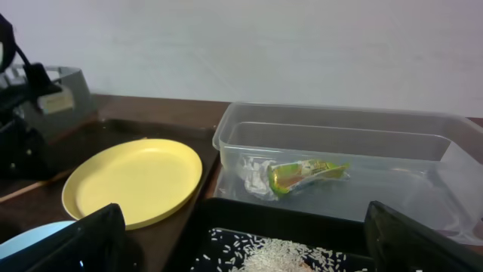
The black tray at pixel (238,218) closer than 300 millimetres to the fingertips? Yes.
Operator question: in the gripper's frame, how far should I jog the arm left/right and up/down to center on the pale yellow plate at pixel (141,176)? 148 millimetres left, then 137 millimetres down.
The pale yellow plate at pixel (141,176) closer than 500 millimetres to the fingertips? Yes.
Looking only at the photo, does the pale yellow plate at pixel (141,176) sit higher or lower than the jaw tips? Higher.
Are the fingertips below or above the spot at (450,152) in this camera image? Below.
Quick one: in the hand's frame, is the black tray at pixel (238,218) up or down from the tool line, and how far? 131 millimetres down.
